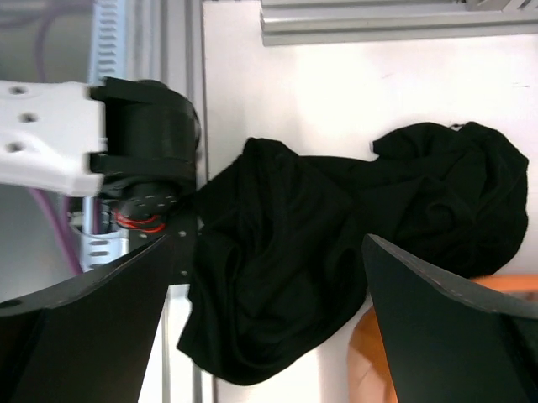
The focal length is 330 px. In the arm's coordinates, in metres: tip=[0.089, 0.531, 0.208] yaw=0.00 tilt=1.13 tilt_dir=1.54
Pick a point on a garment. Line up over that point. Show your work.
Garment: pixel (279, 279)
Where the gripper would land: (258, 266)
Error right in the image ≈ 0.019 m
Error up in the image ≈ -0.011 m
Image right, in the arm's axes = (cos(yaw), sin(yaw)) = (cos(0.00), sin(0.00)) = (1.000, 0.000)
Image up, in the arm's axes = (-sin(yaw), cos(yaw)) = (0.000, 1.000)
Move = error right × image right + error up × image up = 0.019 × (1.000, 0.000) + (-0.011) × (0.000, 1.000) = (0.019, -0.011) m
Target = tip + move = (0.089, 0.531) + (0.019, -0.011) = (0.108, 0.520) m
Distance to move = √(0.019² + (-0.011)²) = 0.022 m
Lined up to begin with (within 0.02 m)? 0.022 ≥ 0.02, so no
